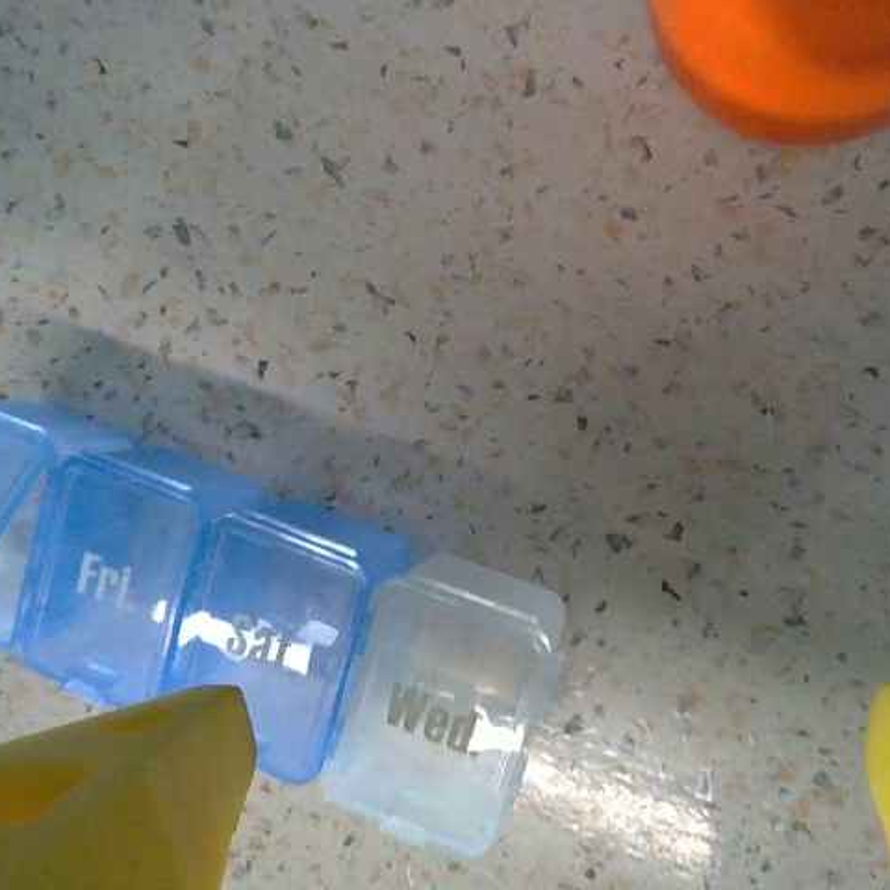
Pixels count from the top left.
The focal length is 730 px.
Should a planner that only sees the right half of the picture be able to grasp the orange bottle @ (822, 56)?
yes
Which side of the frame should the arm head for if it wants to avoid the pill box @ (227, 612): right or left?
right
